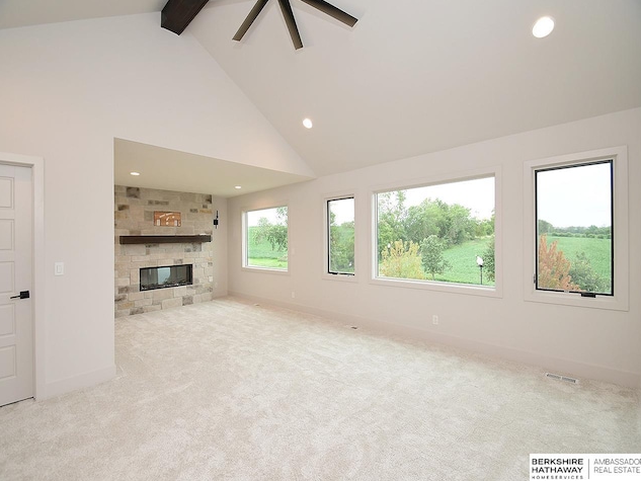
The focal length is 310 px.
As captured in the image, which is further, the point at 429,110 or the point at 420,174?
the point at 420,174

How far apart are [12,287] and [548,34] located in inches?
195

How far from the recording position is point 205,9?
338 cm

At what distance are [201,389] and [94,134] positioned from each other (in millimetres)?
2656

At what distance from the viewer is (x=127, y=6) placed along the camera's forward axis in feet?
10.2

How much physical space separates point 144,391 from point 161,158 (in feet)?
8.90

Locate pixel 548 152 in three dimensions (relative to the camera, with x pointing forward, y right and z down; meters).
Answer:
(3.24, 2.37, -0.92)

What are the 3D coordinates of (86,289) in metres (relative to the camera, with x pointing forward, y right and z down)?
(3.02, -2.25, 0.47)

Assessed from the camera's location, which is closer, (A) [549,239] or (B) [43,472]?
(B) [43,472]

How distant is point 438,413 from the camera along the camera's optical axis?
7.99 ft

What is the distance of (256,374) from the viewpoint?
318cm

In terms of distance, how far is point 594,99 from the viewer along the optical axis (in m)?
2.84

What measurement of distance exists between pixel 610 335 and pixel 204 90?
514 cm

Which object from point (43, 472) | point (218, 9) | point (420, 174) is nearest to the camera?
point (43, 472)

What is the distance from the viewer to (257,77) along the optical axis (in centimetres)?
402

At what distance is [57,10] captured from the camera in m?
2.68

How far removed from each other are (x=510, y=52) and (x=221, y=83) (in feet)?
10.9

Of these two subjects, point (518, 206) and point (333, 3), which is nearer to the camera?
point (333, 3)

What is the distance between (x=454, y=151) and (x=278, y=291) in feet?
13.6

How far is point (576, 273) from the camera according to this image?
3186mm

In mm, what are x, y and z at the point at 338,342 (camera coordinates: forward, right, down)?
(4110, 239, 1348)

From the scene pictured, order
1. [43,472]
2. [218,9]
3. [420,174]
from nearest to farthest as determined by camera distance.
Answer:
[43,472] → [218,9] → [420,174]

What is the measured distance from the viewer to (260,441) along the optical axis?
213 cm
